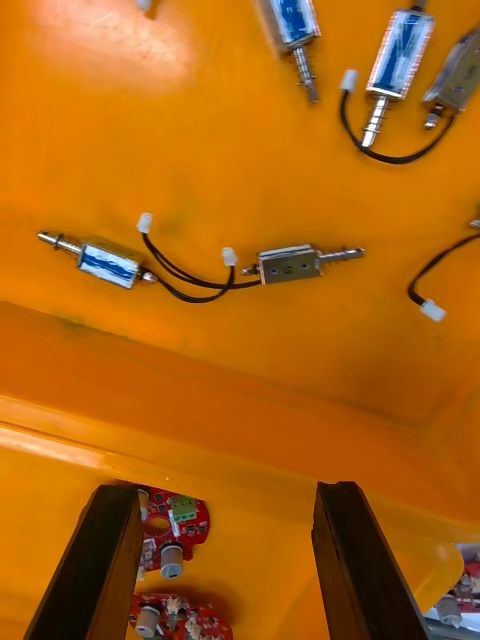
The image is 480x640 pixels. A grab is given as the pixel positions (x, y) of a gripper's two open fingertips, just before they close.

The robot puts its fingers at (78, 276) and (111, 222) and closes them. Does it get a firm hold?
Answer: Yes

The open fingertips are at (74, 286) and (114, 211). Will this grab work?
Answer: Yes

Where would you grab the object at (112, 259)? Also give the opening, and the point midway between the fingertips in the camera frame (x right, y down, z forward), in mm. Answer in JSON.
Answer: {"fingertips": [[92, 288], [111, 221]], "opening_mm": 39, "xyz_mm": [-67, -28, 203]}

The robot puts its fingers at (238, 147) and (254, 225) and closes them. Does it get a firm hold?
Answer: No

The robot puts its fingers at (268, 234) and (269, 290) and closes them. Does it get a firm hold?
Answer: Yes

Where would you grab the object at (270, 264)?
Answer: [[306, 221], [314, 290]]

